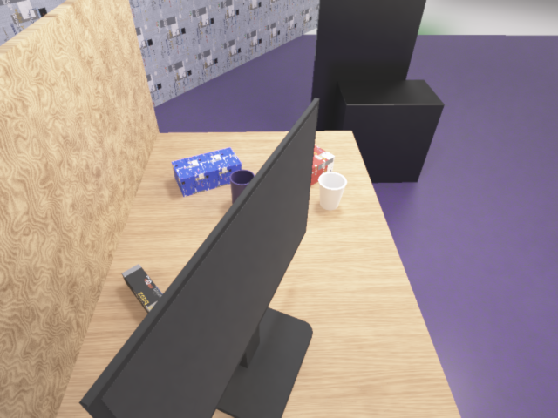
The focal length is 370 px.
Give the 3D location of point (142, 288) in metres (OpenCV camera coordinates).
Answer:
(-0.292, 0.171, 0.782)

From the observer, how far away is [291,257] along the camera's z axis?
73.2cm

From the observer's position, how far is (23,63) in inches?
22.20

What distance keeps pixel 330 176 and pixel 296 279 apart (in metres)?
0.323

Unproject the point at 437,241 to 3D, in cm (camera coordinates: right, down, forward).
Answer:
(92.9, 19.2, 214.8)

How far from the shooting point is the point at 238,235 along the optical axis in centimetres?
42.2

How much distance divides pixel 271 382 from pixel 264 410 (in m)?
0.049

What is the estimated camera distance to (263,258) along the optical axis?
546 millimetres

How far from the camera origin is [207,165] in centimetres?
106.3

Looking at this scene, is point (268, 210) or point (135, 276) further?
point (135, 276)

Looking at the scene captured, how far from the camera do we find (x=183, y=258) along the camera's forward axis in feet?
2.930

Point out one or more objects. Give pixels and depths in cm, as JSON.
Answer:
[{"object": "monitor", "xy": [224, 309], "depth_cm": 44.7}, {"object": "box", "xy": [205, 171], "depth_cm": 104.4}, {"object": "cup", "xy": [329, 194], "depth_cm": 98.2}]

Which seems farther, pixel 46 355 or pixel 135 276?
pixel 135 276

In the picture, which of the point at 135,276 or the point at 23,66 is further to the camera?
the point at 135,276

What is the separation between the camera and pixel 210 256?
36.5 cm

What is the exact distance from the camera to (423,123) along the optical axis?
2.236m

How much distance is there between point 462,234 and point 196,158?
1768 millimetres

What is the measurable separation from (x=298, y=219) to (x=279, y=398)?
321 millimetres
